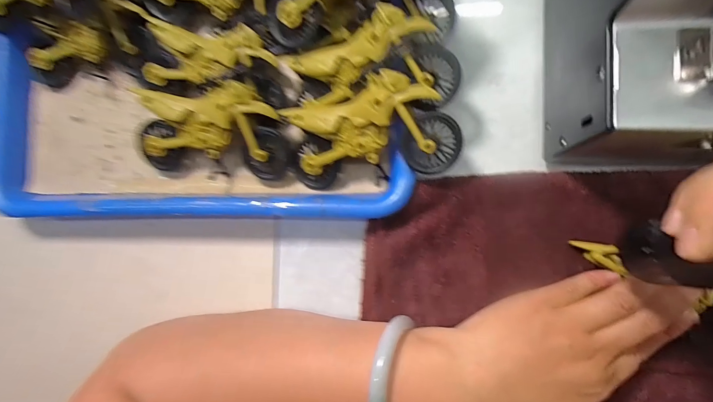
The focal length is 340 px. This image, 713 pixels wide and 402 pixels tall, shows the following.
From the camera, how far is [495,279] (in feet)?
0.757

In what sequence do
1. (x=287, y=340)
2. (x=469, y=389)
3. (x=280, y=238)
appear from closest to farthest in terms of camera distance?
1. (x=469, y=389)
2. (x=287, y=340)
3. (x=280, y=238)

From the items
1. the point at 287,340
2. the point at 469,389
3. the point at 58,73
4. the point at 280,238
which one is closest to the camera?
the point at 469,389

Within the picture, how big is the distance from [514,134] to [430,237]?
96mm

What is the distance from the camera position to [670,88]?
0.162 metres

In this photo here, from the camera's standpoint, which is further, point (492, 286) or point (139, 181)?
point (139, 181)

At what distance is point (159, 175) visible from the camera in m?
0.271

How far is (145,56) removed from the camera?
26.6 cm

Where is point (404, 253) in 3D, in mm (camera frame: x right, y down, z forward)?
(33, 36, 232)

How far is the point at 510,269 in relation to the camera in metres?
0.230

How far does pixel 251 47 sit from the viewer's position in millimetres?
242

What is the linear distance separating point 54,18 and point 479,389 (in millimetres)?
394

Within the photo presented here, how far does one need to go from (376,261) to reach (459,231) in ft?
0.197

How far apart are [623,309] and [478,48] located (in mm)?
193

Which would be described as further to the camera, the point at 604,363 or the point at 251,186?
the point at 251,186

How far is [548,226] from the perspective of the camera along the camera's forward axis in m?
0.226

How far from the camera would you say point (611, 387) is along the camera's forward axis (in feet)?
0.616

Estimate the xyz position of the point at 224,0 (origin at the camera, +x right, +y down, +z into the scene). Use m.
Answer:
(-0.097, -0.148, 0.251)

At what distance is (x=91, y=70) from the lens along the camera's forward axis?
27.3 cm

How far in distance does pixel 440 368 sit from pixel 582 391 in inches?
3.08

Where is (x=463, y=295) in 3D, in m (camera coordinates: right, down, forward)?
(0.074, 0.065, 0.232)

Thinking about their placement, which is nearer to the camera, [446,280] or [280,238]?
[446,280]

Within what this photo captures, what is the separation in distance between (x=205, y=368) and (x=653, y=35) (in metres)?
0.279
